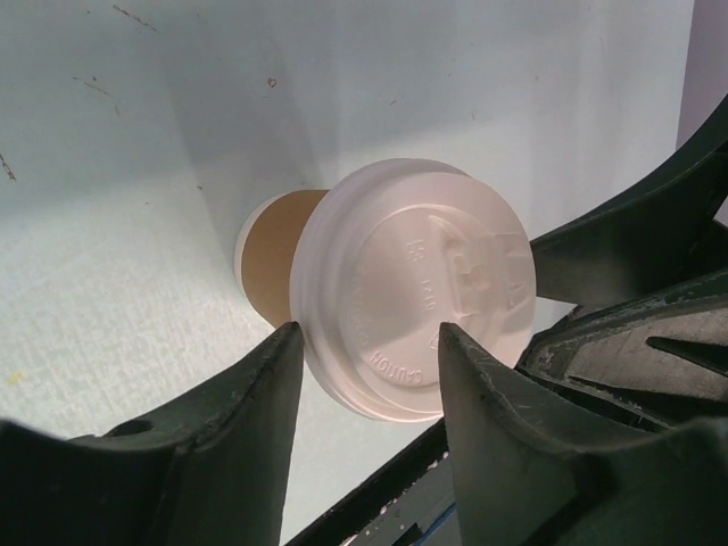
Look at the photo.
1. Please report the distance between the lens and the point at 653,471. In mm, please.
40 mm
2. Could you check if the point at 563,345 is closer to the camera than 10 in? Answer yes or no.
Yes
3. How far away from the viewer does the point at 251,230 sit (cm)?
21.7 cm
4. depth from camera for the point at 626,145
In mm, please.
471 mm
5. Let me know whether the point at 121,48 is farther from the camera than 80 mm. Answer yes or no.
Yes
